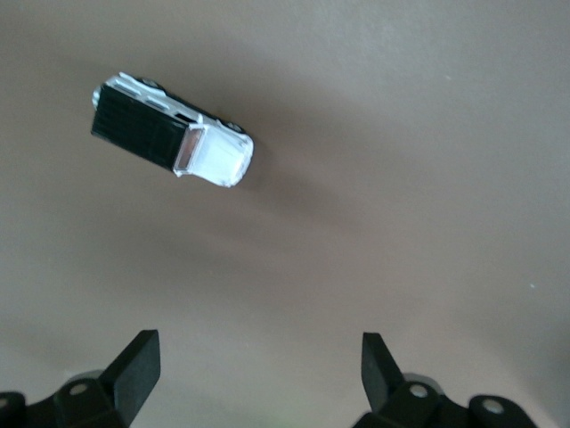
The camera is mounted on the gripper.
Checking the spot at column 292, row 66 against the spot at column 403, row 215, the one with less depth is the spot at column 292, row 66.
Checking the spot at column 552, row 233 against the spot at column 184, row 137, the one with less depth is the spot at column 184, row 137.
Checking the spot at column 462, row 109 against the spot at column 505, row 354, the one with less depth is the spot at column 462, row 109.
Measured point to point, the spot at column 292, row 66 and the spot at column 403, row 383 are 9.9 inches apart.
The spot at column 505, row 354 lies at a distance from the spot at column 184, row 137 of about 16.8 inches.
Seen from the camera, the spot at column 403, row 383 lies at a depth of 4.4 inches.
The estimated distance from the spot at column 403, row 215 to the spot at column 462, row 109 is 4.2 inches.
